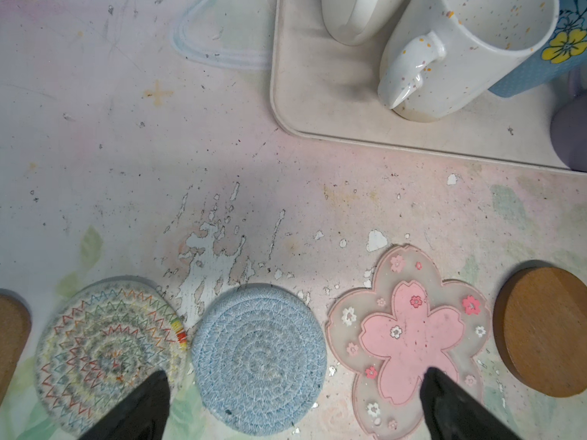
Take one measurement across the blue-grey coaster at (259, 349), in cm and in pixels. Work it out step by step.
Actual span ≈ 10.4 cm
Opposite edges: (195, 372), (325, 347)
Span in the image = √((325 - 195)² + (372 - 347)²) = 132 px
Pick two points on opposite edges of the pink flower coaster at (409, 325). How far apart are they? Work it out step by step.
Actual span ≈ 14.7 cm
Opposite edges: (345, 366), (486, 302)
Span in the image = √((486 - 345)² + (366 - 302)²) = 155 px
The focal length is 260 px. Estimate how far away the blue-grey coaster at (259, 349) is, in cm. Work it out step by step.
Depth = focal length · actual span / span in the image = 260 · 10.4 / 132 = 20.5 cm
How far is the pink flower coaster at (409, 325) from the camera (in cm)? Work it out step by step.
Depth = focal length · actual span / span in the image = 260 · 14.7 / 155 = 24.7 cm
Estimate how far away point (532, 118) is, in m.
0.28
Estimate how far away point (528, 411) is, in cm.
24.1
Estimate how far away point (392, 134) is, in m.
0.25
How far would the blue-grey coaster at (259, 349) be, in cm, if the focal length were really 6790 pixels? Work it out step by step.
Depth = focal length · actual span / span in the image = 6790 · 10.4 / 132 = 535.0 cm
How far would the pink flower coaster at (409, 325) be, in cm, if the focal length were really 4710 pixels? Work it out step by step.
Depth = focal length · actual span / span in the image = 4710 · 14.7 / 155 = 446.7 cm
